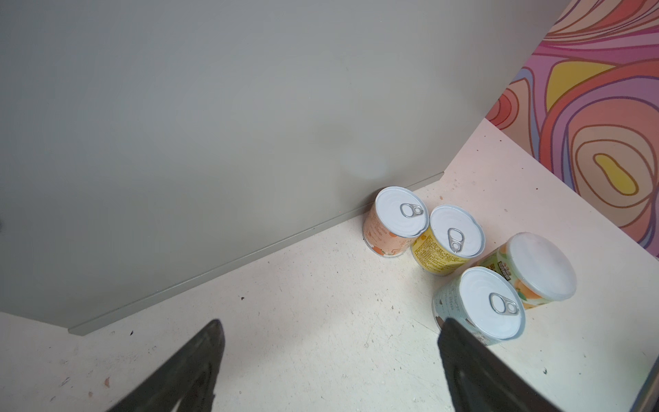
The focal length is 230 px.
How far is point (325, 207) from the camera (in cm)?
29.9
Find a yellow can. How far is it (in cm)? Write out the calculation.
Position in the image: (451, 242)
Endpoints: (432, 272), (468, 213)
Size in the image = √((468 - 432)² + (272 - 213)²) = 69 px
True size ≈ 9.3 cm
Distance = focal length · true size / size in the image = 230 · 9.3 / 69 = 31.0 cm
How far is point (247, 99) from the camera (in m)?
0.141
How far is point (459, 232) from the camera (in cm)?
30.5
